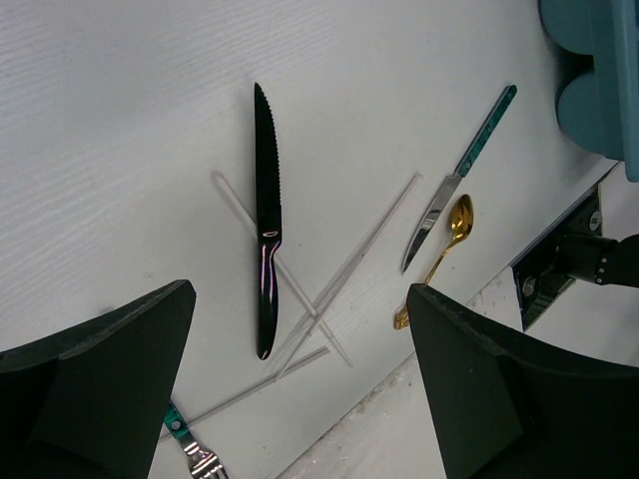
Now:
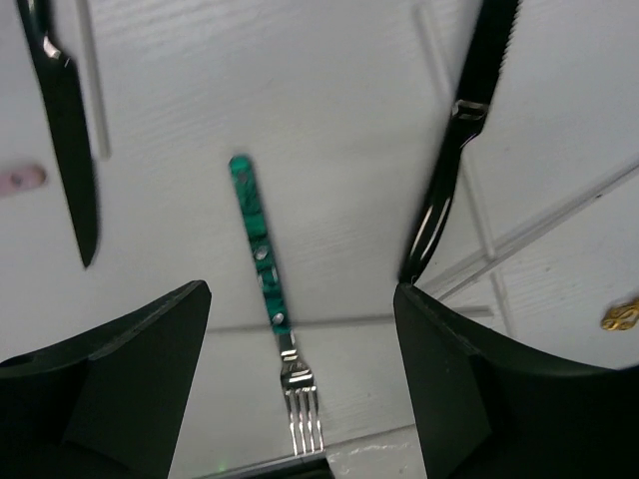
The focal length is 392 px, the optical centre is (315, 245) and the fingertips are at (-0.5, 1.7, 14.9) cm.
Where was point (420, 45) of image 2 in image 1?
[222, 198]
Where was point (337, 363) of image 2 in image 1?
[234, 435]
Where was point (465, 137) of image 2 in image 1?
[272, 248]
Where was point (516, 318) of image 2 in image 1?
[344, 346]
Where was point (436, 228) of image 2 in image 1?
[271, 308]
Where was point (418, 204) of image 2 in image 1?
[254, 296]
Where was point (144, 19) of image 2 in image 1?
out of view
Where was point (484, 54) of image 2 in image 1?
[267, 197]
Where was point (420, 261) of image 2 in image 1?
[269, 336]
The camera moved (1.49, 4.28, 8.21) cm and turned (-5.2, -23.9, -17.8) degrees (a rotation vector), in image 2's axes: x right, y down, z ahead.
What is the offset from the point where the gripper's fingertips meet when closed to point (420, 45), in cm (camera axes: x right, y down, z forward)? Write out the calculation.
Same point in image 1: (222, 198)
Lens distortion: small
Corrected for the turn = (222, 198) rotated by (5.2, 23.9, 17.8) degrees = (410, 161)
Disparity in y = 161 - 45 = 116 px
Pixels from centre = 161 - 245 = -84 px
Depth = (focal length * move down - pixels from centre * move ahead) / disparity = (392 * 4.28 - (-84) * 8.21) / 116 = (1677.76 - (-689.64)) / 116 = 2367.4 / 116 = 20.4 cm
Right of the camera = (x - centre x) * depth / focal length = (420 - 315) * 20.4 / 392 = 5.5 cm
Down from the camera = (y - centre y) * depth / focal length = (45 - 245) * 20.4 / 392 = -10.4 cm
Offset = (right, down, depth) - fingertips = (5.5, -10.4, 20.4) - (-0.5, 1.7, 14.9) = (6.0, -12.1, 5.5) cm
Between the fingers? no
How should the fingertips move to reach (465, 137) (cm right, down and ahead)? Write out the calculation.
Same point in image 1: (272, 248)
Lens distortion: small
Corrected for the turn = (272, 248) rotated by (5.2, 23.9, 17.8) degrees = (444, 224)
Disparity in y = 224 - 137 = 87 px
Pixels from centre = 224 - 245 = -21 px
Depth = (focal length * move down - pixels from centre * move ahead) / disparity = (392 * 4.28 - (-21) * 8.21) / 87 = (1677.76 - (-172.41)) / 87 = 1850.17 / 87 = 21.3 cm
Right of the camera = (x - centre x) * depth / focal length = (465 - 315) * 21.3 / 392 = 8.2 cm
Down from the camera = (y - centre y) * depth / focal length = (137 - 245) * 21.3 / 392 = -5.9 cm
Offset = (right, down, depth) - fingertips = (8.2, -5.9, 21.3) - (-0.5, 1.7, 14.9) = (8.7, -7.6, 6.4) cm
Between the fingers? no
